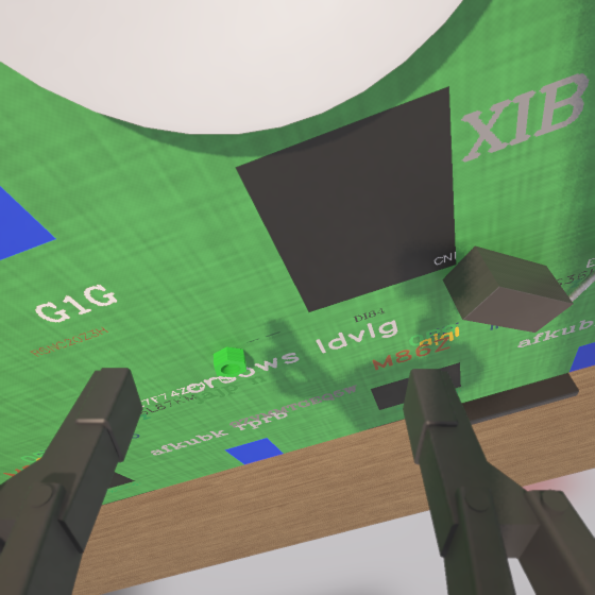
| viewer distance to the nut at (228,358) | 0.280 m |
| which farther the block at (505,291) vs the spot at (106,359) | the spot at (106,359) |
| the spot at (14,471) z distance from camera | 0.373 m |
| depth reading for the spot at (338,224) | 0.221 m |
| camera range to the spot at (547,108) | 0.190 m |
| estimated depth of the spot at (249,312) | 0.263 m |
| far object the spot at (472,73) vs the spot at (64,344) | the spot at (64,344) |
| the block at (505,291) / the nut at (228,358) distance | 0.163 m |
